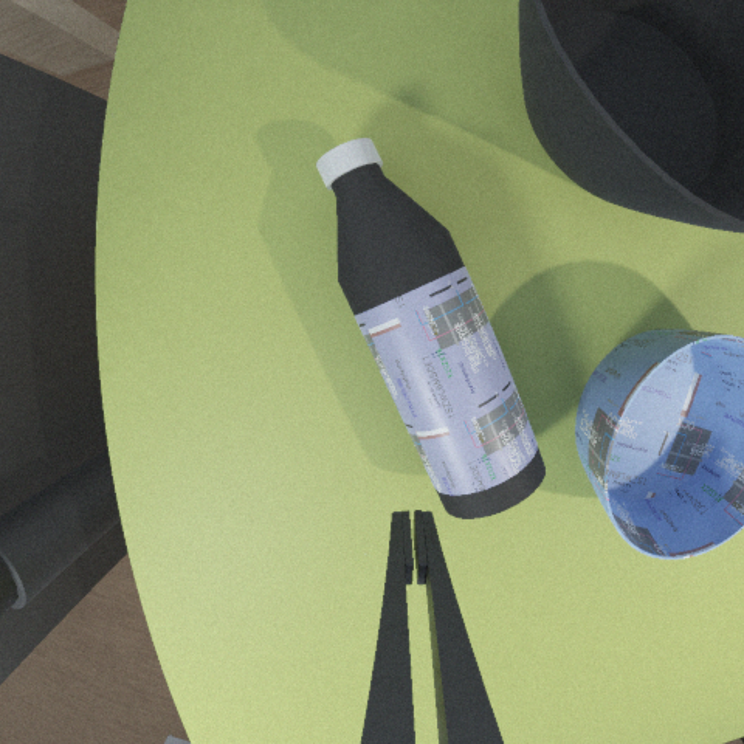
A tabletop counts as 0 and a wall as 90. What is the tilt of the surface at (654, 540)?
about 87°

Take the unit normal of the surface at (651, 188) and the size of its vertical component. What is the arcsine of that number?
about 6°

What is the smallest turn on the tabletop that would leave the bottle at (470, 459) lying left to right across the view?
about 65°

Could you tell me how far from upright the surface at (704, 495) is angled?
about 6°

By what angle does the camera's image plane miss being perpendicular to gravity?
about 13°

